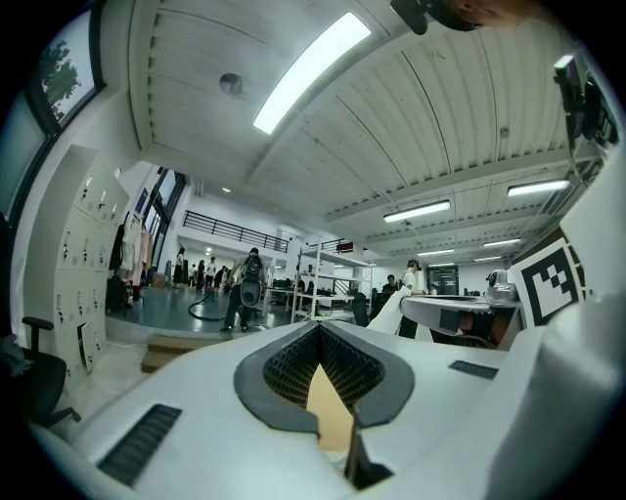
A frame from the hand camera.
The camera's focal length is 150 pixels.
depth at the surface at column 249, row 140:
1.49 m
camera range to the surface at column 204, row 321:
2.07 m
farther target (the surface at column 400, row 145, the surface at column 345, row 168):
The surface at column 345, row 168
